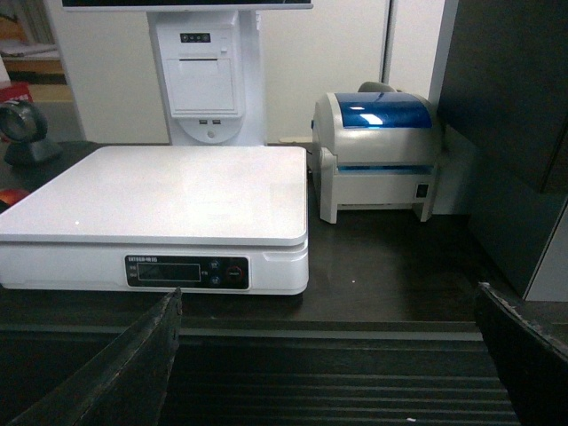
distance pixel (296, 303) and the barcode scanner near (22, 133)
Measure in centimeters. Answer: Straight line: 73.1 cm.
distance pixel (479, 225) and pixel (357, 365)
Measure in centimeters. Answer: Straight line: 26.8 cm.
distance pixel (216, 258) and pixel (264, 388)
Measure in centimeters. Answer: Straight line: 18.0 cm.
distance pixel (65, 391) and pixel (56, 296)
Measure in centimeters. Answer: Straight line: 41.9 cm.
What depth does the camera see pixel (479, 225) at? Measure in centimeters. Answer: Its depth is about 50.9 cm.
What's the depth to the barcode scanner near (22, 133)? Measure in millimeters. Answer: Its depth is about 759 mm.
